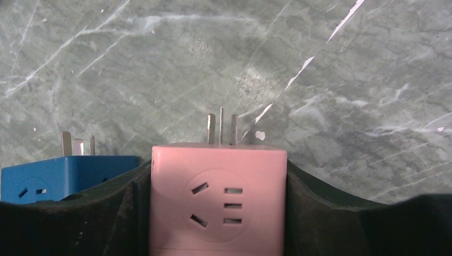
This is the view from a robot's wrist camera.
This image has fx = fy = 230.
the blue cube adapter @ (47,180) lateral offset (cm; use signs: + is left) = 9.9
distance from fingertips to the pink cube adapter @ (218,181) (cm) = 5.0
